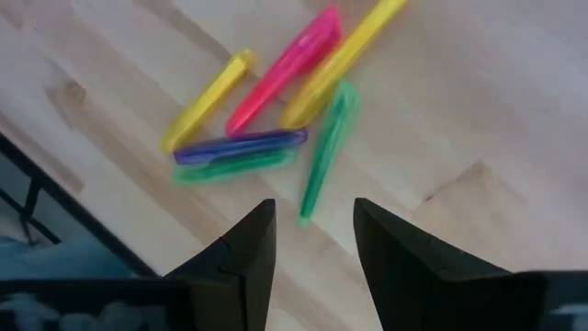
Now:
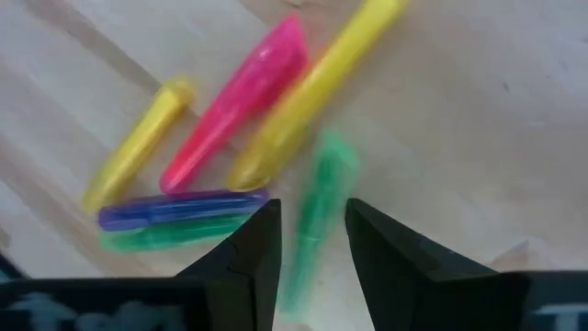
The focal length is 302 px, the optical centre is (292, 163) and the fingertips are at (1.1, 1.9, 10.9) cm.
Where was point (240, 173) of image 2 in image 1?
[289, 115]
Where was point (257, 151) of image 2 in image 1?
[304, 99]
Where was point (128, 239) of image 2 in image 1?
[195, 172]
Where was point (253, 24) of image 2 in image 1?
[303, 12]
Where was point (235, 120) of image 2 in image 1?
[289, 77]
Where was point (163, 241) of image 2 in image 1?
[223, 172]
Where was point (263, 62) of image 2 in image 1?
[310, 37]
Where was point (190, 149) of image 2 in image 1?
[252, 100]
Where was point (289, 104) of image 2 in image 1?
[329, 65]
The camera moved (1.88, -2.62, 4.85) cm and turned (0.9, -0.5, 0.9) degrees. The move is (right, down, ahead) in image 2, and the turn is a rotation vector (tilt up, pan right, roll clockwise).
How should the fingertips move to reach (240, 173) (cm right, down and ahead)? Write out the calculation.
Match in image 1: (289, 115)
Lens distortion: small
Without the rotation = (289, 115) rotated by (-0.9, 0.5, -0.9) degrees = (291, 120)
Shift in y = 120 - 173 = -53 px
Pixels from centre = 120 - 163 = -43 px
Depth = (focal length * move down - pixels from centre * move ahead) / shift = (302 * (-2.62) - (-43) * 4.85) / (-53) = (-791.24 - (-208.55)) / (-53) = -582.69 / (-53) = 11.0 cm
Right of the camera = (x - centre x) * depth / focal length = (240 - 292) * 11.0 / 302 = -1.9 cm
Down from the camera = (y - centre y) * depth / focal length = (173 - 163) * 11.0 / 302 = 0.4 cm
From the fingertips = (right, down, depth) - fingertips = (-1.9, 0.4, 11.0) - (1.1, 1.9, 10.9) = (-3.0, -1.5, 0.1) cm
Between the fingers? maybe
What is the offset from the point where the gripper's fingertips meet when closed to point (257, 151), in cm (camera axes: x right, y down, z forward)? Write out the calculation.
Match in image 1: (304, 99)
Lens distortion: small
Without the rotation = (304, 99) rotated by (-0.9, 0.5, -0.9) degrees = (306, 104)
Shift in x = 306 - 257 = 49 px
Pixels from centre = 306 - 292 = 14 px
Depth = (focal length * move right - pixels from centre * move ahead) / shift = (302 * 1.88 - 14 * 4.85) / 49 = (567.76 - 67.9) / 49 = 499.86 / 49 = 10.2 cm
Right of the camera = (x - centre x) * depth / focal length = (257 - 292) * 10.2 / 302 = -1.2 cm
Down from the camera = (y - centre y) * depth / focal length = (151 - 163) * 10.2 / 302 = -0.4 cm
From the fingertips = (right, down, depth) - fingertips = (-1.2, -0.4, 10.2) - (1.1, 1.9, 10.9) = (-2.3, -2.3, -0.7) cm
Between the fingers? no
